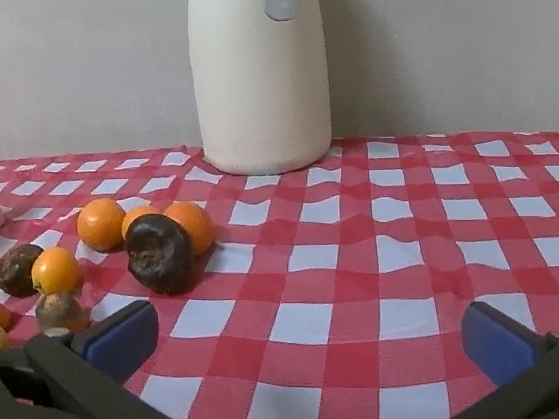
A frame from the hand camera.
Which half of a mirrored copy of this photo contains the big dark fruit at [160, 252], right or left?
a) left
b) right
b)
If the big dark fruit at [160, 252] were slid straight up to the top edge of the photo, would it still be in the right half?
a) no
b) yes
a)
